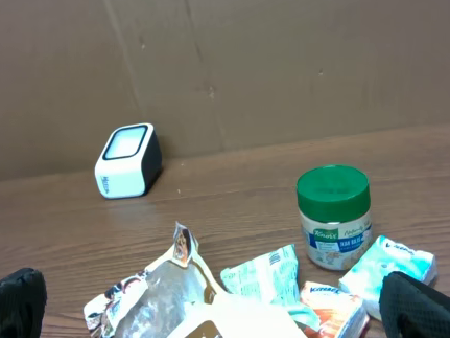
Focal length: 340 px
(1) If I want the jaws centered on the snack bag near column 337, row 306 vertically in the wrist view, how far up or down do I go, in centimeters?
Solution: Down by 14 centimeters.
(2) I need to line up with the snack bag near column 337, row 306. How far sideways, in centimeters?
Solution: Right by 9 centimeters.
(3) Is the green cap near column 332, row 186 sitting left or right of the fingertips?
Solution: Right.
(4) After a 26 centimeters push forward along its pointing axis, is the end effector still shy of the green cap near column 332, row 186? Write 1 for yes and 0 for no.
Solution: 0
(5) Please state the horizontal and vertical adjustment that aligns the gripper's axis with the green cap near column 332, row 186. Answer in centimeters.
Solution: Right by 10 centimeters / down by 8 centimeters.
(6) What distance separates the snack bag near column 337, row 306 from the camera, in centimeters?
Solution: 26 centimeters.
